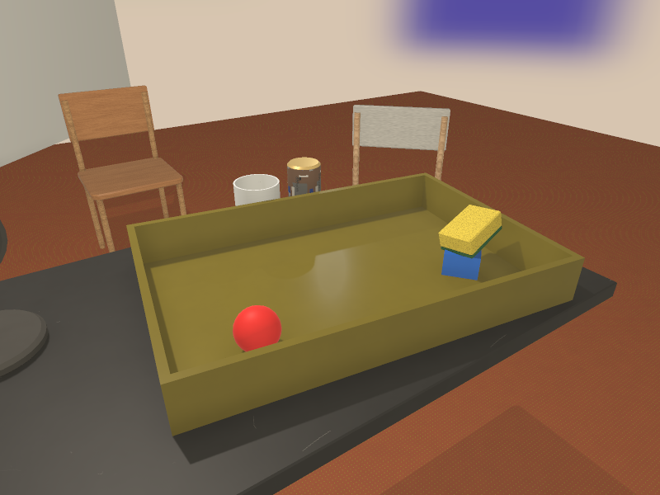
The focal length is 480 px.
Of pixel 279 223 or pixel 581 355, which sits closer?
pixel 279 223

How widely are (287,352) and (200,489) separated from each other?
157mm

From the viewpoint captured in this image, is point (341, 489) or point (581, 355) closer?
point (341, 489)

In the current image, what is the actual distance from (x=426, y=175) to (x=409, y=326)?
486 mm

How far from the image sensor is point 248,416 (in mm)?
539

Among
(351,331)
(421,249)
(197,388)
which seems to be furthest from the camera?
(421,249)

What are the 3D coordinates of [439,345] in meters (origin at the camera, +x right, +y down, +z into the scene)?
(0.147, 0.132, 0.645)

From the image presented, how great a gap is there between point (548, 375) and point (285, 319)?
1.512 meters

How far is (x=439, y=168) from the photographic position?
7.080 ft

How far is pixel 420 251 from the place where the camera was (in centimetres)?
86.6

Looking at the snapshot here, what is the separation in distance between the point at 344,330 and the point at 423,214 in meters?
0.513

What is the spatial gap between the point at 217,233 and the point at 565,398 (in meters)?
1.490

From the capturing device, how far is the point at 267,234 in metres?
0.907

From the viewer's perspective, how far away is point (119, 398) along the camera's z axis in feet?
1.845

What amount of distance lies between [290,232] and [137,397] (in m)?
0.444

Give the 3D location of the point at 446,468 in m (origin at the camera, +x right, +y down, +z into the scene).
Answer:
(0.363, 0.686, 1.487)

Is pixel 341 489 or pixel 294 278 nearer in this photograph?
pixel 294 278

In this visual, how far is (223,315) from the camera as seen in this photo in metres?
0.698

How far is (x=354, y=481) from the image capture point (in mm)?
1447

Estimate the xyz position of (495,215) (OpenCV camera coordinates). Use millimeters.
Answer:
(268, -51, 775)

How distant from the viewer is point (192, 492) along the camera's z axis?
458 millimetres

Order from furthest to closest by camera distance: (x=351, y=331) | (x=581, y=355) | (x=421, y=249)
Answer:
(x=581, y=355)
(x=421, y=249)
(x=351, y=331)

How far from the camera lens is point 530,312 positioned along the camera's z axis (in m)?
0.704
